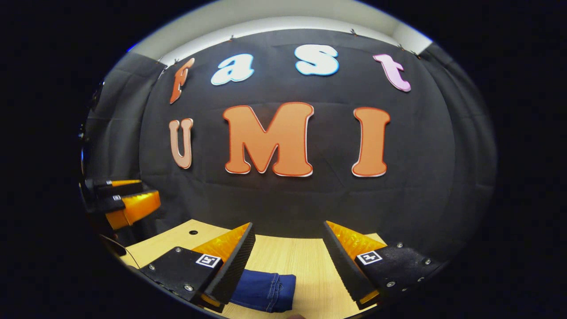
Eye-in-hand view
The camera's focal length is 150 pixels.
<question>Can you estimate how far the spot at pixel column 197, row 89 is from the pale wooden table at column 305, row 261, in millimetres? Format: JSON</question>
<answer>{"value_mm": 881}</answer>
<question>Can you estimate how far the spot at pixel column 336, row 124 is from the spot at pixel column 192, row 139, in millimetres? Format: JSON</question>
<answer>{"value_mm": 561}</answer>
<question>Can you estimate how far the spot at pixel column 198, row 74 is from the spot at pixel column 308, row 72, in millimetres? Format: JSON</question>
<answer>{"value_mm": 497}</answer>
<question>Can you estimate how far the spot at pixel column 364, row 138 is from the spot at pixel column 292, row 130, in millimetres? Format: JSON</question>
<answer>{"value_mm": 238}</answer>
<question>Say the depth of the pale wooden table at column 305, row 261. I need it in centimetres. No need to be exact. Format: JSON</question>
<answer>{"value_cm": 38}</answer>
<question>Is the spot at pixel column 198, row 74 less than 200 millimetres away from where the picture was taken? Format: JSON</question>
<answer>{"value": false}</answer>
